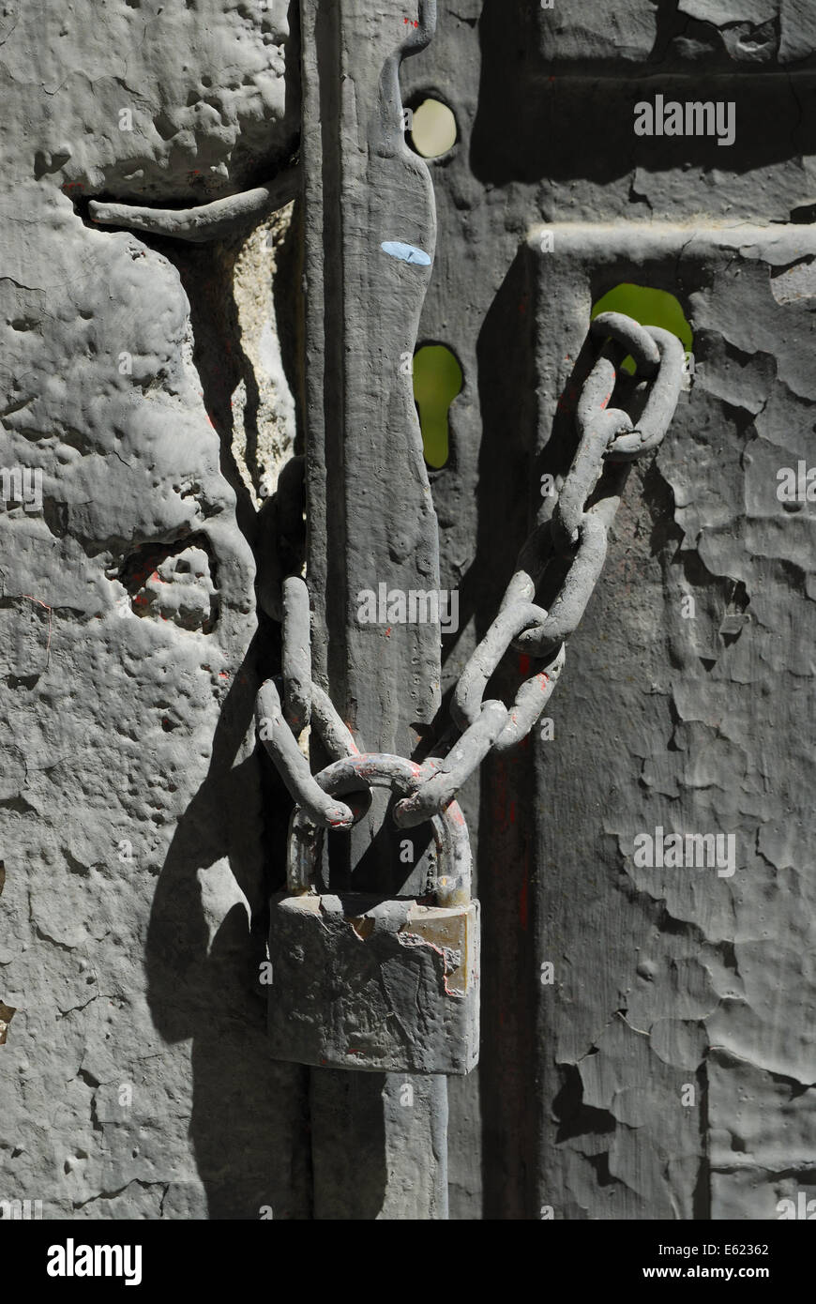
A grasp on the padlock shackle at pixel (397, 782) requires a jaw opening of about 4cm.
From the image, the width of the padlock at pixel (375, 951) is estimated at 5cm.
The z-distance from the camera to the padlock shackle at pixel (397, 782) is 44cm.
From one end to the other, the padlock at pixel (375, 951) is roughly 8cm.
The camera sees the padlock at pixel (375, 951) at a depth of 45cm.
